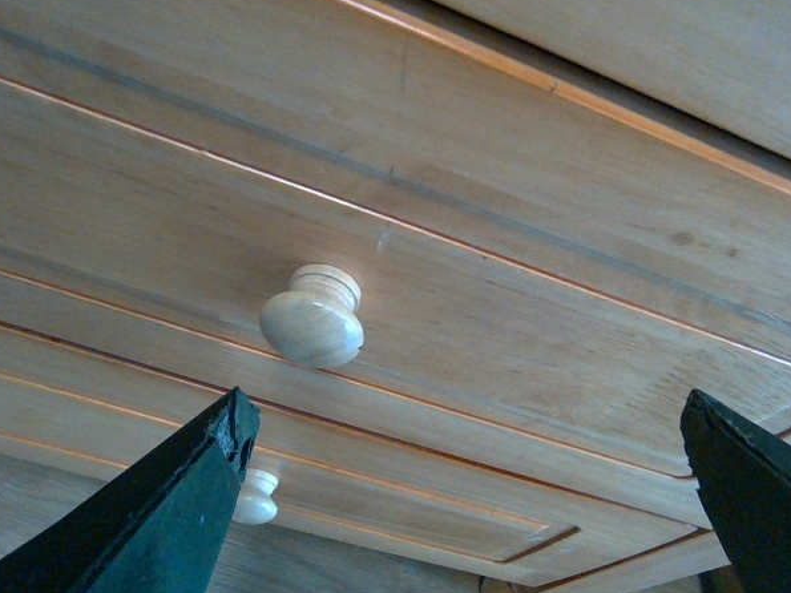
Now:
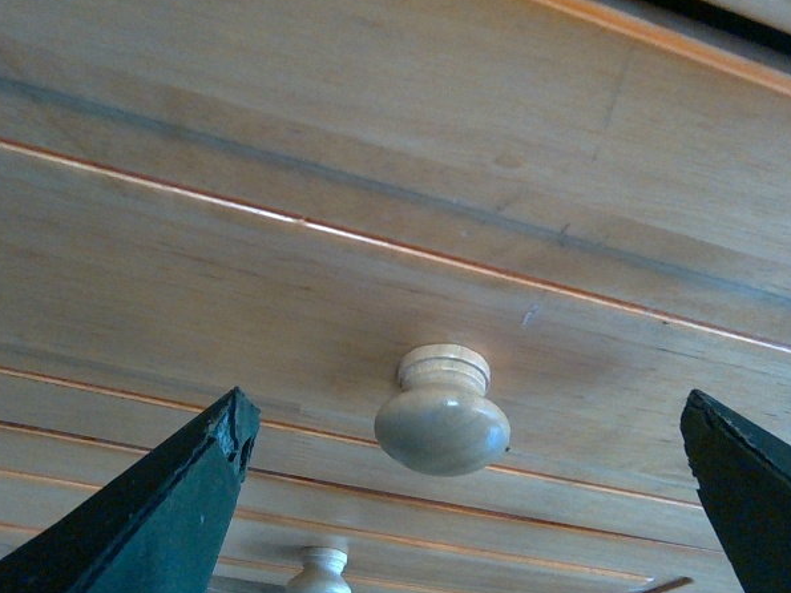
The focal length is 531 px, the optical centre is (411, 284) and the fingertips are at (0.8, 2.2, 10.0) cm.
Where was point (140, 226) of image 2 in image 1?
[89, 147]
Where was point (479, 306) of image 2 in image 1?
[342, 232]
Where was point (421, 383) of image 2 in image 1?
[297, 289]
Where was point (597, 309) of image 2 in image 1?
[431, 241]
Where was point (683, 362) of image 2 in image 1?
[508, 294]
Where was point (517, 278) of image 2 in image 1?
[367, 210]
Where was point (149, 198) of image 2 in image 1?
[95, 126]
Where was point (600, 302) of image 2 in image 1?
[432, 235]
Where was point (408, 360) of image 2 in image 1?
[294, 275]
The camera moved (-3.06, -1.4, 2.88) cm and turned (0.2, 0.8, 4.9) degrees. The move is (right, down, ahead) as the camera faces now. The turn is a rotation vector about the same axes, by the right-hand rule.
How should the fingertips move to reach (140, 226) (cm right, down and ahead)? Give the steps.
In image 1: (89, 147)
Lens distortion: small
Corrected for the turn = (89, 147) rotated by (-0.2, -0.8, -4.9) degrees = (68, 176)
Shift in x = 68 − 140 = -72 px
Pixels from centre = 68 − 411 = -343 px
Depth = (focal length × move right − pixels from centre × move ahead) / shift = (531 × (-3.06) − (-343) × 2.88) / (-72) = (-1624.86 − (-987.84)) / (-72) = -637.02 / (-72) = 8.8 cm
Right of the camera = (x − centre x) × depth / focal length = (140 − 411) × 8.8 / 531 = -4.5 cm
Down from the camera = (y − centre y) × depth / focal length = (226 − 284) × 8.8 / 531 = -1.0 cm
Offset = (right, down, depth) − fingertips = (-4.5, -1.0, 8.8) − (0.8, 2.2, 10.0) = (-5.3, -3.2, -1.2) cm
Between the fingers? no
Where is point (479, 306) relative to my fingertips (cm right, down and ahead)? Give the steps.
In image 1: (342, 232)
Lens distortion: small
Corrected for the turn = (342, 232) rotated by (-0.2, -0.8, -4.9) degrees = (330, 240)
Shift in x = 330 − 479 = -149 px
Pixels from centre = 330 − 411 = -81 px
Depth = (focal length × move right − pixels from centre × move ahead) / shift = (531 × (-3.06) − (-81) × 2.88) / (-149) = (-1624.86 − (-233.28)) / (-149) = -1391.58 / (-149) = 9.3 cm
Right of the camera = (x − centre x) × depth / focal length = (479 − 411) × 9.3 / 531 = 1.2 cm
Down from the camera = (y − centre y) × depth / focal length = (306 − 284) × 9.3 / 531 = 0.4 cm
Offset = (right, down, depth) − fingertips = (1.2, 0.4, 9.3) − (0.8, 2.2, 10.0) = (0.4, -1.8, -0.7) cm
Between the fingers? no
